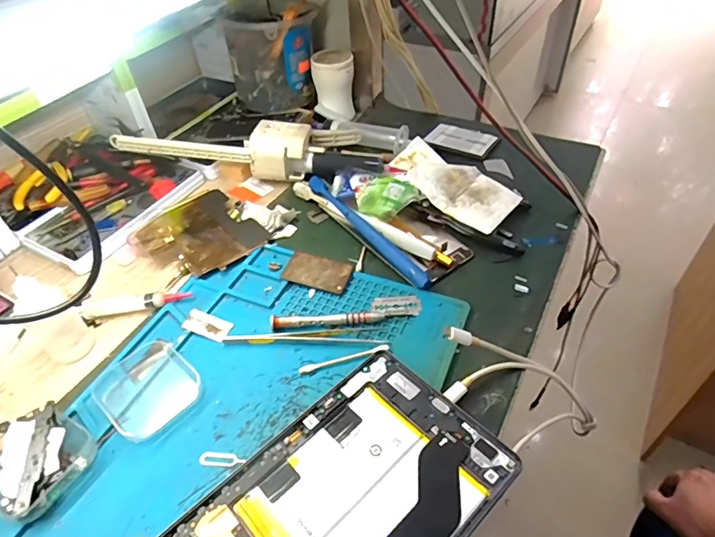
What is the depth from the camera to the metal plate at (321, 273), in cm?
44.0
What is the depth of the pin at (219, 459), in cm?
32.0
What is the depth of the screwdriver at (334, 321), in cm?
39.3
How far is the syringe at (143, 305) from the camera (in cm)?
42.2
